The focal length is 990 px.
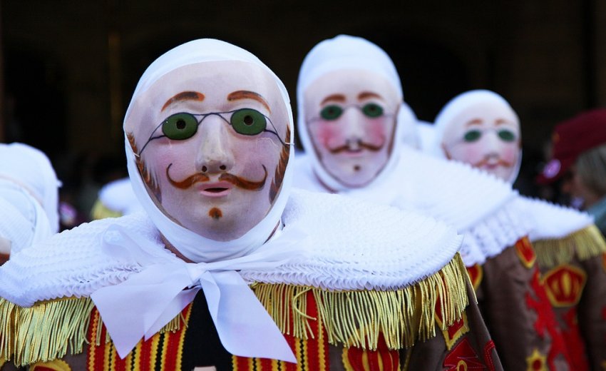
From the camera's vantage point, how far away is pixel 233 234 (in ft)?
6.93

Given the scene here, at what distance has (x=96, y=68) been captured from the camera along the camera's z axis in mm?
10016

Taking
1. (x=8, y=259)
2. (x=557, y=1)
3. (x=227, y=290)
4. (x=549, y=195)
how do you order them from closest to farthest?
(x=227, y=290)
(x=8, y=259)
(x=549, y=195)
(x=557, y=1)

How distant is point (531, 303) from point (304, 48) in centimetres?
731

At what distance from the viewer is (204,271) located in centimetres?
212

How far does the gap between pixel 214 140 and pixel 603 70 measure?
8.31m

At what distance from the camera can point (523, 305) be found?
3357 millimetres

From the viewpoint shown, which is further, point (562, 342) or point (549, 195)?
point (549, 195)

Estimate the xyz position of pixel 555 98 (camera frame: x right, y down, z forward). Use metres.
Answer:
(2.57, -0.89, 10.15)

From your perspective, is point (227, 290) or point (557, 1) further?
point (557, 1)

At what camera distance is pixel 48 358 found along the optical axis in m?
2.13

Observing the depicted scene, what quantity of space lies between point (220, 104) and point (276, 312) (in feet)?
1.50

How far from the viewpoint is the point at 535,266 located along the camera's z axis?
3479mm

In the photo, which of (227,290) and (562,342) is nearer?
(227,290)

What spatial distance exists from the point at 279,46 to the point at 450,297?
27.4ft

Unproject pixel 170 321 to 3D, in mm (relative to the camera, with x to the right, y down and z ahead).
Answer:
(-284, 290, 2127)

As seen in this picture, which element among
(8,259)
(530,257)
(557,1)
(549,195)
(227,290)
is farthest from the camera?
(557,1)

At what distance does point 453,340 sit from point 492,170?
6.94ft

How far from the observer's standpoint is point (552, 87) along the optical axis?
10.2 metres

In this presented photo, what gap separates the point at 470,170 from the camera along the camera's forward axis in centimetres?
356

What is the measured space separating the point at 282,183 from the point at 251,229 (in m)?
0.14

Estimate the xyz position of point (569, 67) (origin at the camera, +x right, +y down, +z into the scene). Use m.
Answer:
(2.72, -1.20, 10.12)

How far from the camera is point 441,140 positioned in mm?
4535
